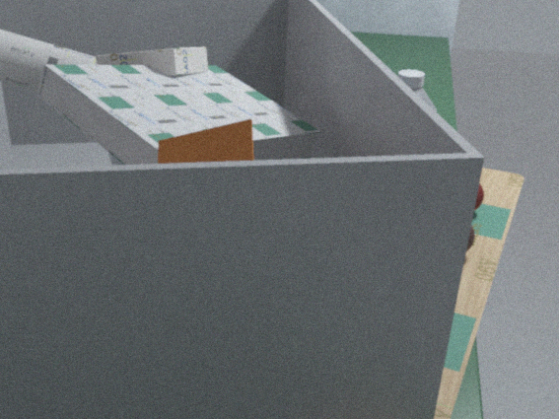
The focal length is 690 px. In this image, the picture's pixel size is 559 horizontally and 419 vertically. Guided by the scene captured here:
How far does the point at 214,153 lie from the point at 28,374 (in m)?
0.191

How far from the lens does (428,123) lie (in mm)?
453

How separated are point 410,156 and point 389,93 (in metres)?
0.148

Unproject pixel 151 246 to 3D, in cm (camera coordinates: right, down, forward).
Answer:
(-7.2, 2.1, 38.4)

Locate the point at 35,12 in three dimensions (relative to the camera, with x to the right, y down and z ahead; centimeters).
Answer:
(-31.3, -25.4, 87.4)

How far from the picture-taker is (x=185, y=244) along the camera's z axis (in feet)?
1.270

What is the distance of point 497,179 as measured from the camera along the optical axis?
0.904 m

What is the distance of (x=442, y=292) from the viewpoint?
0.431m

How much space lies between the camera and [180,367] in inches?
16.79

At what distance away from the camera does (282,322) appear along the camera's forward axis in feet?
1.387

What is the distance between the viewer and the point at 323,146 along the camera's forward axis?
749 mm

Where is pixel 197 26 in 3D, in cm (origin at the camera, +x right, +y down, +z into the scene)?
(-10.9, -24.4, 91.7)

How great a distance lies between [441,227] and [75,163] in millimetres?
616

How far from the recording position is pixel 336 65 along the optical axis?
681 millimetres

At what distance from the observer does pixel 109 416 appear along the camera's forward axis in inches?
17.17
